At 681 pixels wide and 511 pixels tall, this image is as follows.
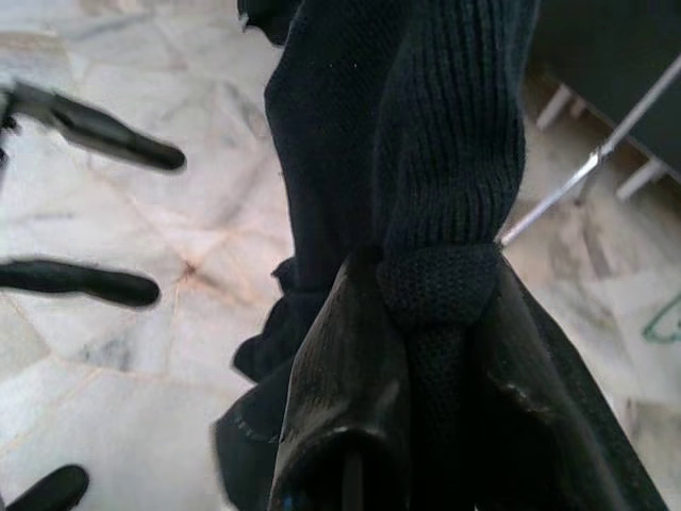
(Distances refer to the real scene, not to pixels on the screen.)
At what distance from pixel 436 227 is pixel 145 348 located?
0.924m

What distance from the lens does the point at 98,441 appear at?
759 mm

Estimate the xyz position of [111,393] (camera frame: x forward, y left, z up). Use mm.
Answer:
(808, 435, -269)

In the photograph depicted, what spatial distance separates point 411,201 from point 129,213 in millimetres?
1102

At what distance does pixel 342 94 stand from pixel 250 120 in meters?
1.279

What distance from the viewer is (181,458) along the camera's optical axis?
2.523 ft

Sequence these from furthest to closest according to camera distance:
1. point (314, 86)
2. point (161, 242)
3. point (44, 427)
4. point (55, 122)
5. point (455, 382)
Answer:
point (161, 242) → point (44, 427) → point (55, 122) → point (314, 86) → point (455, 382)

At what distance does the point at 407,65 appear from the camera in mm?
63

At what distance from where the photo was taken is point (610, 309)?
117.8cm

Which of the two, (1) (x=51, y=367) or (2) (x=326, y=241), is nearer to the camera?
(2) (x=326, y=241)

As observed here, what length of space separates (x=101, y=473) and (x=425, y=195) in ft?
2.896

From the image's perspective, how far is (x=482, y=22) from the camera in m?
0.060

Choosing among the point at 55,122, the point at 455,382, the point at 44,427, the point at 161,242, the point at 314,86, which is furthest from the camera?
the point at 161,242

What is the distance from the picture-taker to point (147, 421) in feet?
2.601

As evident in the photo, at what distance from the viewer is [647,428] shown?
0.979 m

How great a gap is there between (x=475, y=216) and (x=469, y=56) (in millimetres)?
22

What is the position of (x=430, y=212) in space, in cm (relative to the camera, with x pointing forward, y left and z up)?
(6.3, -1.3, 0.6)

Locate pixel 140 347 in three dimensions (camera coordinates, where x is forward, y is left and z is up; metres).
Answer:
(0.865, 0.405, -0.196)

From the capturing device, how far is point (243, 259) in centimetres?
101.8

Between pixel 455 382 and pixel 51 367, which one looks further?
pixel 51 367

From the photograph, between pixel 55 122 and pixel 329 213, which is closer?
pixel 329 213

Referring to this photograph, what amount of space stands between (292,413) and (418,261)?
0.088ft

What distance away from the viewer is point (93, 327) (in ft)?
2.850
